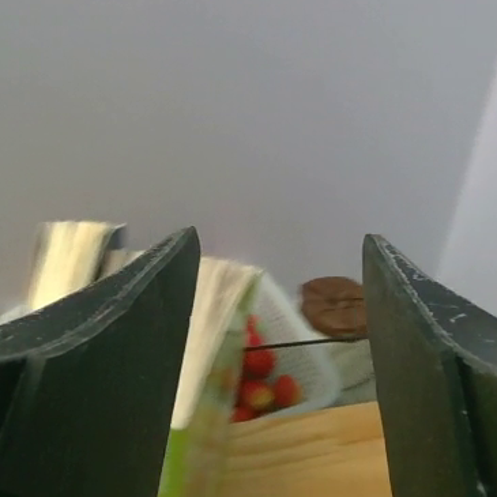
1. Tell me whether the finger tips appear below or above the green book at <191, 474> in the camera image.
above
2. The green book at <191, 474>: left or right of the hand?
left
